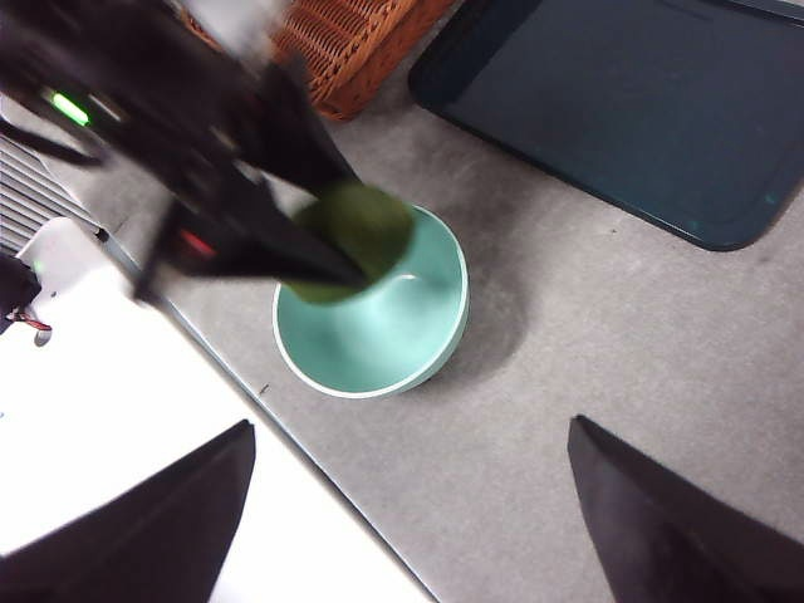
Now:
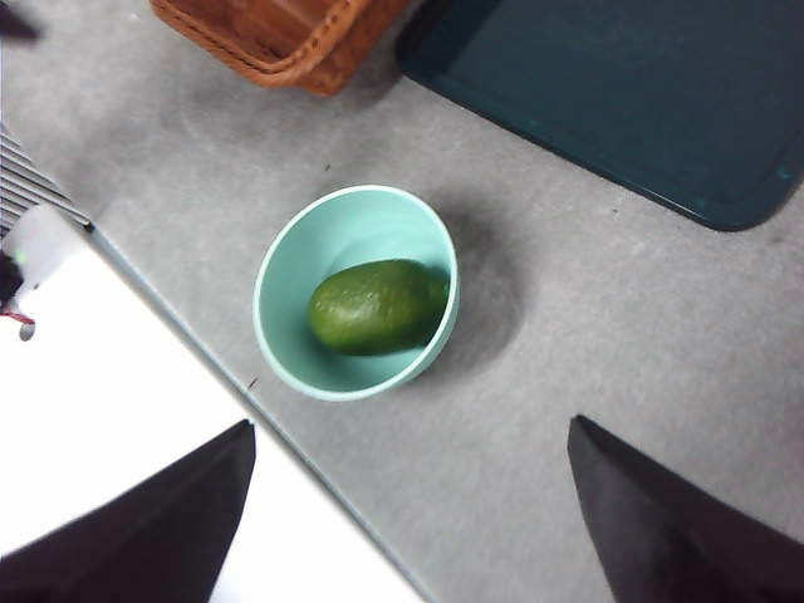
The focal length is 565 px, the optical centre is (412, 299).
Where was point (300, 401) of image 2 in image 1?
[311, 406]
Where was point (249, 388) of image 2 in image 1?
[260, 394]
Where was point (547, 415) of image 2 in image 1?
[549, 420]
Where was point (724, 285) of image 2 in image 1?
[715, 300]
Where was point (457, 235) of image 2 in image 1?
[465, 251]
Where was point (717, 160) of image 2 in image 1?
[709, 185]
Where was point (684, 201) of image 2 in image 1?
[677, 222]
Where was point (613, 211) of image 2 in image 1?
[612, 231]
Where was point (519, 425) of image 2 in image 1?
[522, 429]
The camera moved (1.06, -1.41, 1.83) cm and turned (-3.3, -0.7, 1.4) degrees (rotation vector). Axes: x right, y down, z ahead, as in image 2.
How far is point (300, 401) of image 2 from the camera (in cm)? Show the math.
Same point in image 1: (311, 406)
Lens distortion: small
Corrected for the turn = (311, 406) rotated by (3.3, 0.7, -1.4) degrees = (321, 375)
Disparity in y = 375 - 401 = -26 px
Pixels from centre = 375 - 299 = 76 px
Depth = (focal length * move down - pixels from centre * move ahead) / disparity = (565 * (-1.41) - 76 * 1.83) / (-26) = (-796.65 - 139.08) / (-26) = -935.73 / (-26) = 36.0 cm
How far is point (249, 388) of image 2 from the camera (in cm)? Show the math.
Same point in image 1: (260, 394)
Lens distortion: small
Corrected for the turn = (260, 394) rotated by (3.3, 0.7, -1.4) degrees = (271, 364)
Disparity in y = 364 - 388 = -24 px
Pixels from centre = 364 - 299 = 65 px
Depth = (focal length * move down - pixels from centre * move ahead) / disparity = (565 * (-1.41) - 65 * 1.83) / (-24) = (-796.65 - 118.95) / (-24) = -915.6 / (-24) = 38.1 cm
